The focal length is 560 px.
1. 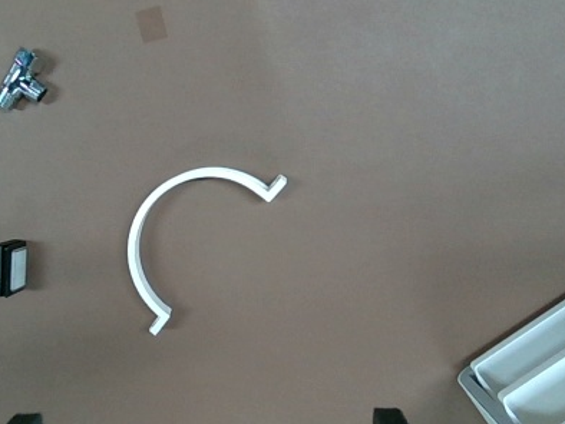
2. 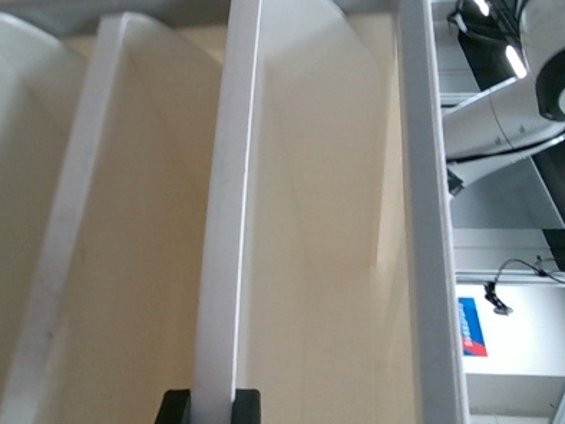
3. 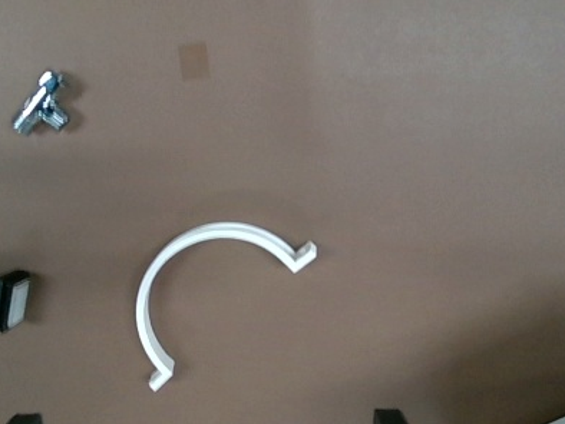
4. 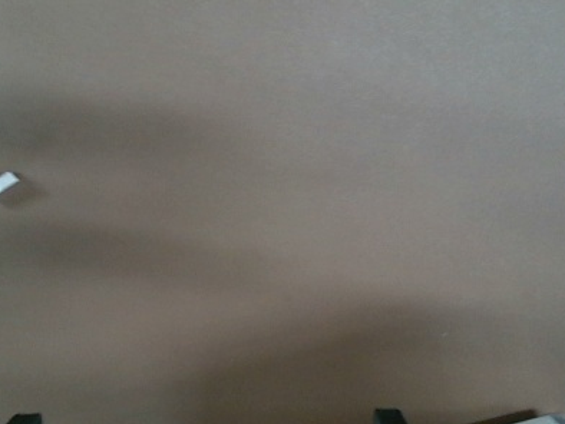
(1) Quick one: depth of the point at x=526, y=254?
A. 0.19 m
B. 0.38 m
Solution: B
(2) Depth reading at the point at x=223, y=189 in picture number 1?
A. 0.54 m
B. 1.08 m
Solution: A
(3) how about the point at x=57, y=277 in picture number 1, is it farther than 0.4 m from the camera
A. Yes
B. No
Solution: A
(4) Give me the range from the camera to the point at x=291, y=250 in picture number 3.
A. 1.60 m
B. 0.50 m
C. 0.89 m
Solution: B
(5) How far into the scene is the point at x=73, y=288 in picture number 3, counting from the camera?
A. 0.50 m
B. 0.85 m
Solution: A
